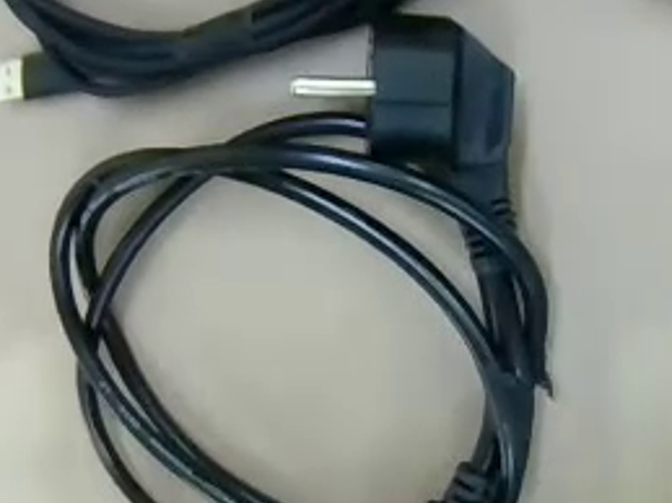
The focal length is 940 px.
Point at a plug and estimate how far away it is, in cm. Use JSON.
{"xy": [434, 89], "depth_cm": 21.2}
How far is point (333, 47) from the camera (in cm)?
24.2
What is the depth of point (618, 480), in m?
0.27
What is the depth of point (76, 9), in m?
0.25
